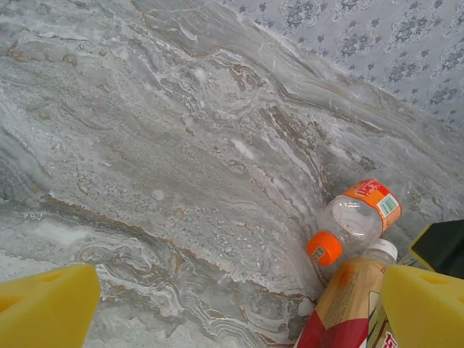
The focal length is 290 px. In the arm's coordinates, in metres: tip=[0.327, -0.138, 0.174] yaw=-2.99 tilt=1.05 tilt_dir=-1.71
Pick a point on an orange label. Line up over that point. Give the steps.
Orange label: at (367, 190)
Spot straight below the gripper: (149, 316)
Gap right in the picture: about 0.207 m
Gap up in the picture: about 0.127 m
Picture right, in the arm's axes = (cos(yaw), sin(yaw)) = (cos(-2.99), sin(-2.99)) = (-0.989, -0.151)
Picture up, in the arm's axes = (-sin(yaw), cos(yaw)) = (0.151, -0.989)
Move = gap right * picture right + gap up * picture up = 0.207 * (-0.989, -0.151) + 0.127 * (0.151, -0.989) = (-0.186, -0.157) m
Goal = tip + move = (0.327, -0.138) + (-0.186, -0.157) = (0.141, -0.295) m
Length of the move = sqrt((-0.186)^2 + (-0.157)^2) = 0.243 m
Lined up before moving (within 0.02 m)? 0.243 >= 0.02, so no
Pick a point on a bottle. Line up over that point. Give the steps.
Bottle: at (359, 214)
Spot straight below the gripper: (149, 316)
Gap right in the picture: about 0.186 m
Gap up in the picture: about 0.096 m
Picture right, in the arm's axes = (cos(yaw), sin(yaw)) = (cos(-2.99), sin(-2.99)) = (-0.989, -0.151)
Picture up, in the arm's axes = (-sin(yaw), cos(yaw)) = (0.151, -0.989)
Move = gap right * picture right + gap up * picture up = 0.186 * (-0.989, -0.151) + 0.096 * (0.151, -0.989) = (-0.169, -0.123) m
Goal = tip + move = (0.327, -0.138) + (-0.169, -0.123) = (0.158, -0.261) m
Length of the move = sqrt((-0.169)^2 + (-0.123)^2) = 0.209 m
Lined up before moving (within 0.02 m)? 0.209 >= 0.02, so no
